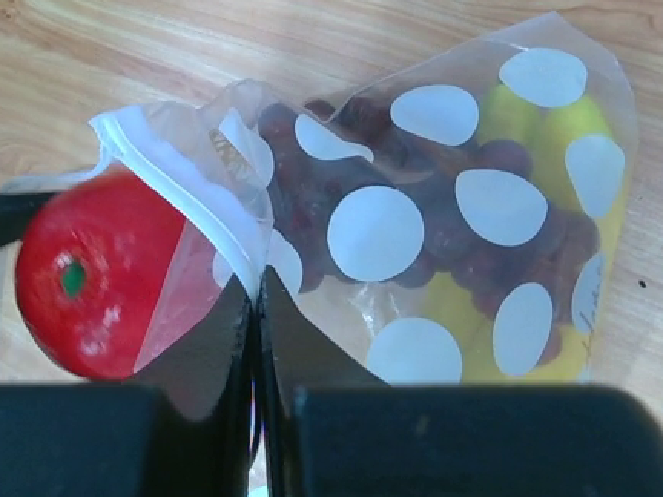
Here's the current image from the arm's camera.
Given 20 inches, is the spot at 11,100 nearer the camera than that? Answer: Yes
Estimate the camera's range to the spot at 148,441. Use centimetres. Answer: 3.3 centimetres
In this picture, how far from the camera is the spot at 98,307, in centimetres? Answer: 18.0 centimetres
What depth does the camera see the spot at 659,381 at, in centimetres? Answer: 27.6 centimetres
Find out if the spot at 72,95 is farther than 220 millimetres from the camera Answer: Yes
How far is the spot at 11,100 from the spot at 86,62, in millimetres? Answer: 70 millimetres
